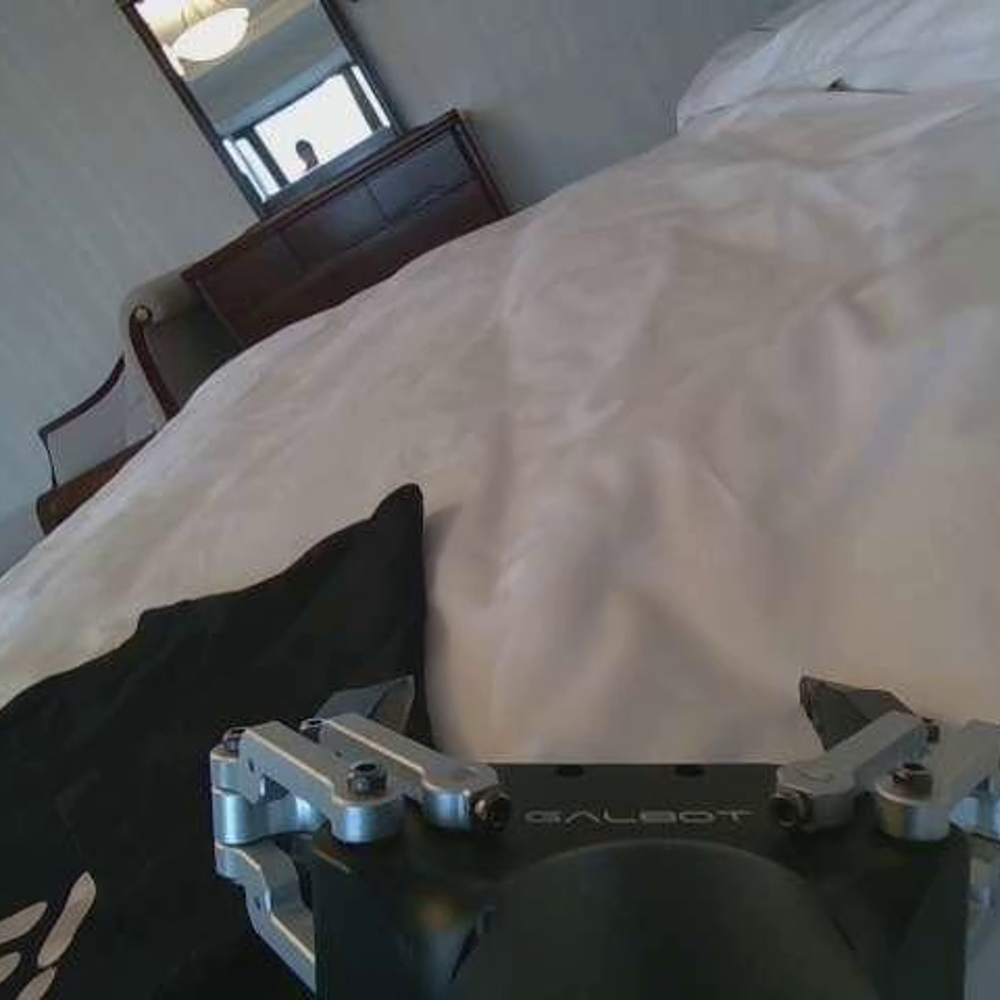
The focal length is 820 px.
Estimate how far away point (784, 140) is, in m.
0.750
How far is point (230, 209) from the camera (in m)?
3.308
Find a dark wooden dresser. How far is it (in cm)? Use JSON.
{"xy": [423, 192], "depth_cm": 288.9}
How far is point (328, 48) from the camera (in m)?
3.075
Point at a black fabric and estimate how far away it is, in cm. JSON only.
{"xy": [82, 780], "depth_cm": 33.4}
